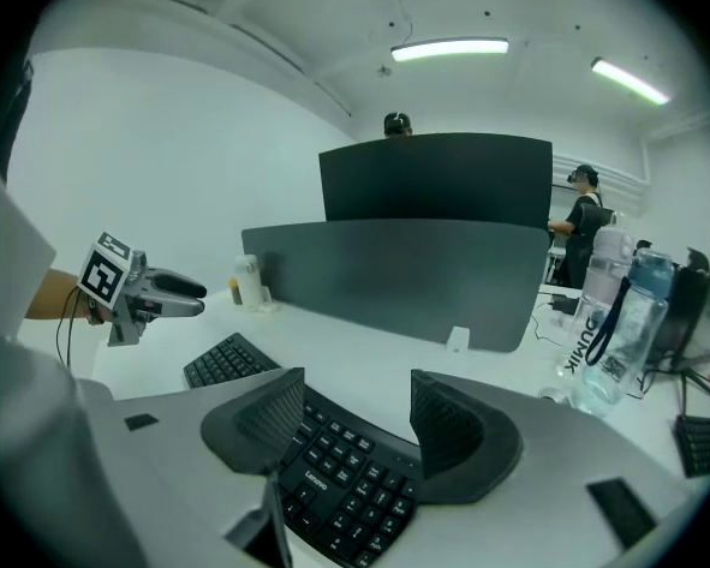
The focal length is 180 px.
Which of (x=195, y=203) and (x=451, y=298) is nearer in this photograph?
(x=451, y=298)

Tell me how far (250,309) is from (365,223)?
437mm

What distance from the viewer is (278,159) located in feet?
4.929

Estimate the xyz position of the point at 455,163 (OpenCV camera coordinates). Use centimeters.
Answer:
(23.7, -28.0, 34.7)

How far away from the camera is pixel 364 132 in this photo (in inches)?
105.44

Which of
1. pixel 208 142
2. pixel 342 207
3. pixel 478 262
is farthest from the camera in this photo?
pixel 208 142

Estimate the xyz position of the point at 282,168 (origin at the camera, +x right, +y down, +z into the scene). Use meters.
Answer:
(-0.723, -1.161, 1.572)

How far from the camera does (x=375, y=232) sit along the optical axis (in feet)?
1.148

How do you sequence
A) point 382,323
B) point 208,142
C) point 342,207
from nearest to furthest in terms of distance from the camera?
1. point 382,323
2. point 342,207
3. point 208,142

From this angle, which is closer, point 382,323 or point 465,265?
point 465,265

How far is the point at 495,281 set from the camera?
0.274m

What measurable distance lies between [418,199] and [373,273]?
0.745ft

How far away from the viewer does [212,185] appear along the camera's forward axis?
1029 millimetres

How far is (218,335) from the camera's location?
16.09 inches

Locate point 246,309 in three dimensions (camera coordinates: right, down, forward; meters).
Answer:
(-0.342, 0.081, 0.523)

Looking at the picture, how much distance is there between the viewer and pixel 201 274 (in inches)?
41.13

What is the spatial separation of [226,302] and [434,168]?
0.793 meters

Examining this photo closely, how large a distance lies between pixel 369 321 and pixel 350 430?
0.871 ft

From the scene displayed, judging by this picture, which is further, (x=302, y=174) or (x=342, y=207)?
(x=302, y=174)

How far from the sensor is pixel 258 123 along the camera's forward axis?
123.5cm

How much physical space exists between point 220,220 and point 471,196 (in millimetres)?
1517

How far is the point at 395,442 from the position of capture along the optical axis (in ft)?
0.552

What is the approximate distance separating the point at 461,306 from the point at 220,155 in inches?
69.64
